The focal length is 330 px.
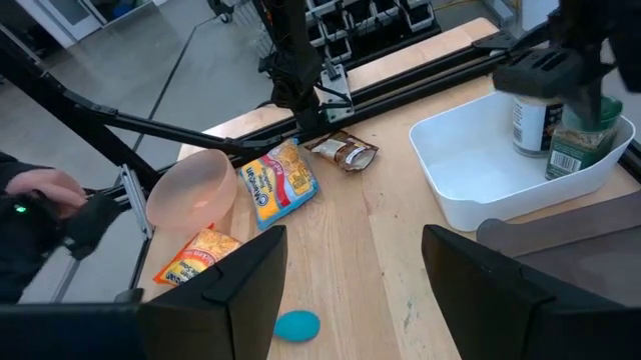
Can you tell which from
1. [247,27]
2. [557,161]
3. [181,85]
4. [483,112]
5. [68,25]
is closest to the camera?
[557,161]

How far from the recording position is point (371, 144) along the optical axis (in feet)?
1.761

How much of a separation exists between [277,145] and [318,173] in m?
0.123

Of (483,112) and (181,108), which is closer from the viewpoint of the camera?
(483,112)

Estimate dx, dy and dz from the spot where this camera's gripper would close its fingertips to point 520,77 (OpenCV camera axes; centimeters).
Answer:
(13.9, -9.8, 13.3)

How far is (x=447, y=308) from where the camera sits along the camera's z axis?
0.089 meters

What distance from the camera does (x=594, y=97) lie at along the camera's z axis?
26.6cm

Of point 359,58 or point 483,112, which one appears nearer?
point 483,112

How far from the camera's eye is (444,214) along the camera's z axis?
39.9 centimetres

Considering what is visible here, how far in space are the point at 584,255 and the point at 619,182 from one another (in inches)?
4.08

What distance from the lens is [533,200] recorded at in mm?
357

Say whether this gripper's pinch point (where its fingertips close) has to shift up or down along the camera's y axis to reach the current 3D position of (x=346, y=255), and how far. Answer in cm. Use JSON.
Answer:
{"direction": "down", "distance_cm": 8.1}

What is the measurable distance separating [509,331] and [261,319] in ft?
0.178

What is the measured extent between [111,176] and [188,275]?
272.7 cm

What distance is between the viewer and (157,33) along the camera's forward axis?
186.30 inches

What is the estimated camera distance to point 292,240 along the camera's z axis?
1.606 feet

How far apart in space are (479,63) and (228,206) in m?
0.503

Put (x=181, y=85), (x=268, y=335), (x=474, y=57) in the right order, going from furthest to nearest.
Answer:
(x=181, y=85) → (x=474, y=57) → (x=268, y=335)

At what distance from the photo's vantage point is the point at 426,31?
2.055 metres

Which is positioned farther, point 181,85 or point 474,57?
point 181,85

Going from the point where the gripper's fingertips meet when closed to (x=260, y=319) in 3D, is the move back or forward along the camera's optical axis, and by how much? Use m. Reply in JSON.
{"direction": "back", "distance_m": 0.032}

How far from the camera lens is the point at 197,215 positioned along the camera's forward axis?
534 mm

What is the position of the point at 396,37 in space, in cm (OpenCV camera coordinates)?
(49.0, -96.2, 213.1)

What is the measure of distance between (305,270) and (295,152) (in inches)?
8.27

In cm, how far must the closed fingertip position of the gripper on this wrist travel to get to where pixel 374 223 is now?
35.2

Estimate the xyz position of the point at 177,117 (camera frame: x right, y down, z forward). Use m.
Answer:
(-1.303, -0.587, 2.906)

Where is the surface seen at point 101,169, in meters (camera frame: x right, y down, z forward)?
(-1.946, -0.115, 2.827)
